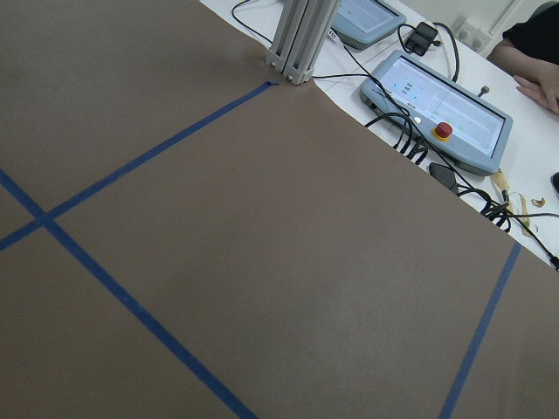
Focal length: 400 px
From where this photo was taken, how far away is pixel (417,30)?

About 1.000 m from the camera.

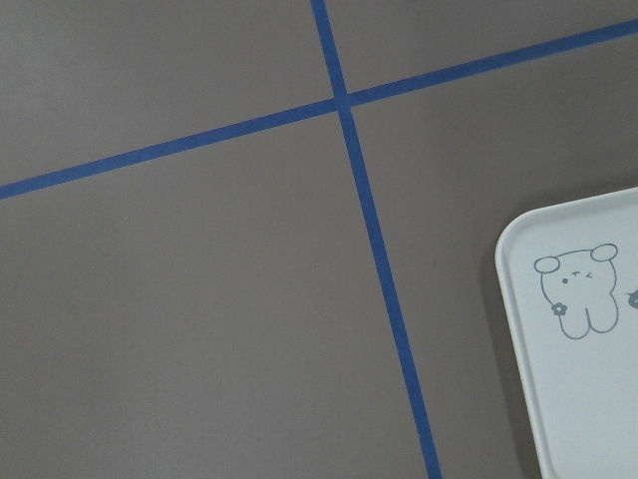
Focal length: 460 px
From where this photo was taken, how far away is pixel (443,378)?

About 0.344 m from the camera.

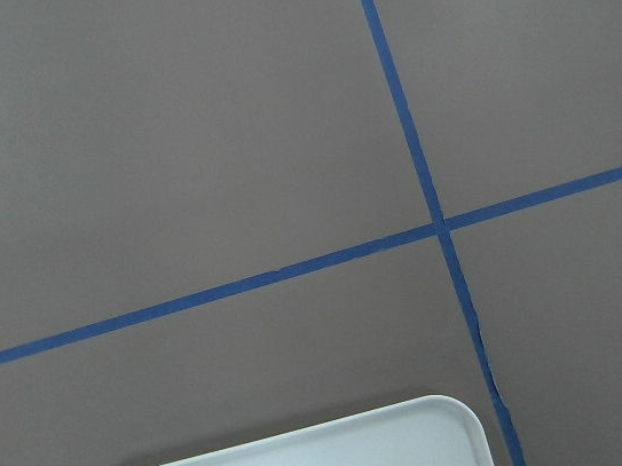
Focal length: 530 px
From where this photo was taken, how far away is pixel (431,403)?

About 0.397 m from the camera.

